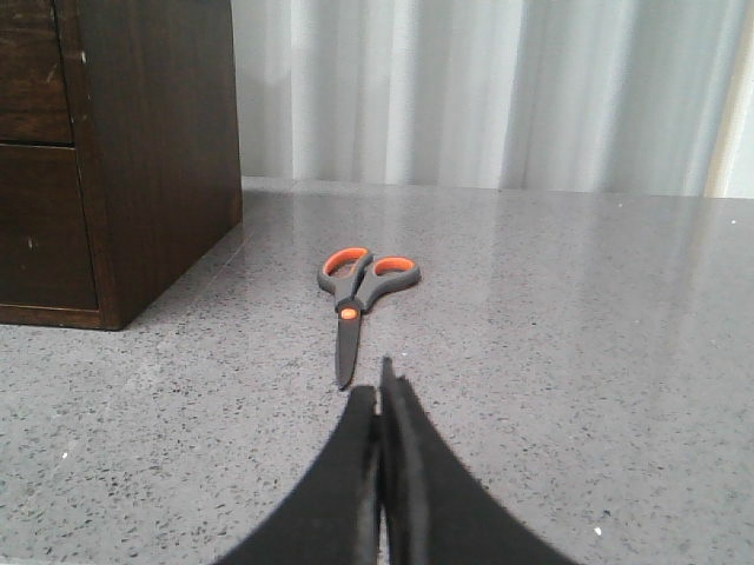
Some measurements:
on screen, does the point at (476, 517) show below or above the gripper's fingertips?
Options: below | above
below
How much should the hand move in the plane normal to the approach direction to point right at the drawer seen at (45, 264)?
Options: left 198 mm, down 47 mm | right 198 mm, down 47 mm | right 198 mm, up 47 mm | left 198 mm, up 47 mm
left 198 mm, down 47 mm
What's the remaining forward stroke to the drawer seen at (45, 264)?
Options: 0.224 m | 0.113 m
0.224 m
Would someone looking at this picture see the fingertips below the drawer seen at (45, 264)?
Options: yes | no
yes
